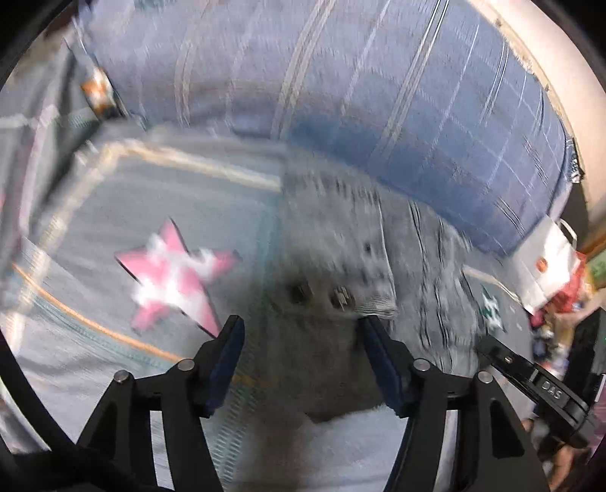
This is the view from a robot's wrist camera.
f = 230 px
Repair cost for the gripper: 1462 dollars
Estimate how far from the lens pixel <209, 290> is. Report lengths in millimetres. 162 mm
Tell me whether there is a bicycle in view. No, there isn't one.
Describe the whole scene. Dark grey denim clothing lies on a greyish bedspread decorated with stitched lines and a pink and white star. A blue plaid fabric bulges across the top, and some colorful clutter sits off to the right. Black gripper fingers reach in from the bottom of the view.
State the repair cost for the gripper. The gripper repair costs 1462 dollars.
